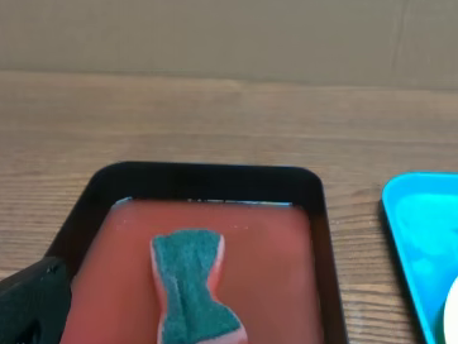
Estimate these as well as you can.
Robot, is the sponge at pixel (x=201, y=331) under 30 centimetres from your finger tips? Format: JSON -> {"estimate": true}
